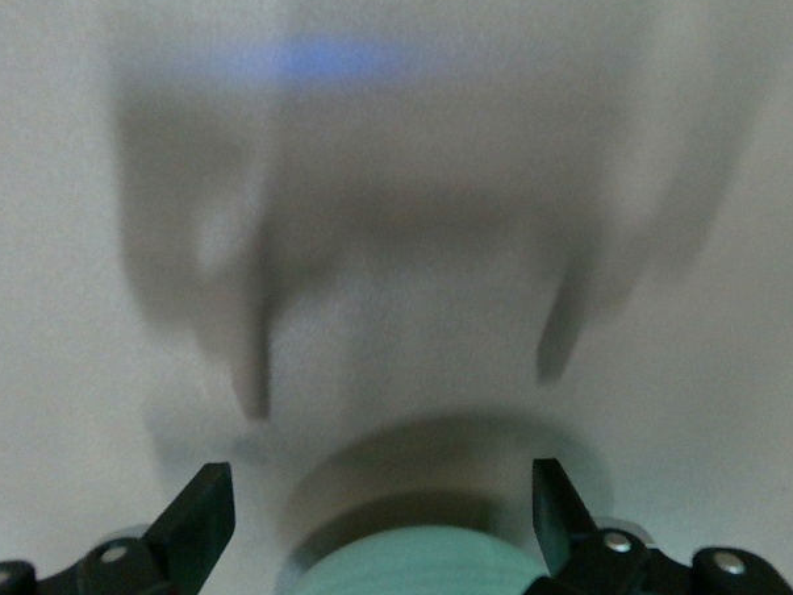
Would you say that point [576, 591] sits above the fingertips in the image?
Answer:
no
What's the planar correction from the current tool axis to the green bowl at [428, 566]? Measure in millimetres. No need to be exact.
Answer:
right: 14, down: 32
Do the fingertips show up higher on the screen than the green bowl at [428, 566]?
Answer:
yes
